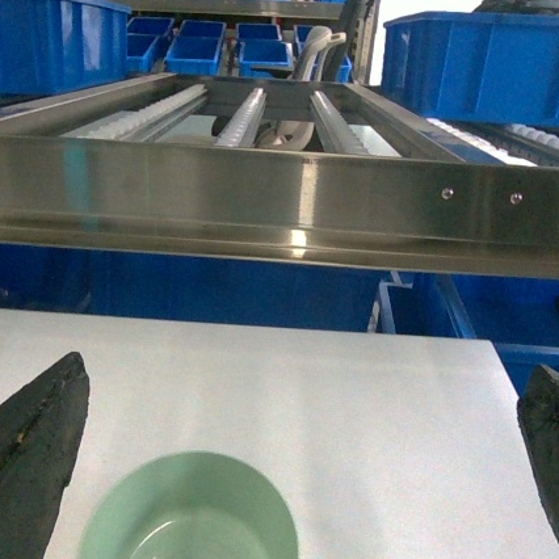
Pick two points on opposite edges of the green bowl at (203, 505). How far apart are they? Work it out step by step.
Physical size ≈ 11.3 cm
Opposite edges: (100, 505), (286, 505)
Size in the image = 286 - 100 = 186 px
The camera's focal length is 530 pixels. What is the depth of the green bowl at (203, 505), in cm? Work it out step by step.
Depth = focal length * physical size / size in the image = 530 * 11.3 / 186 = 32.2 cm
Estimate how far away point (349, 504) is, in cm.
36.5
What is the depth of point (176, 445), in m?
0.402
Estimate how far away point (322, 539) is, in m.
0.339
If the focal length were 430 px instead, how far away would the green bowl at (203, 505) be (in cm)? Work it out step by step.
Depth = focal length * physical size / size in the image = 430 * 11.3 / 186 = 26.1 cm
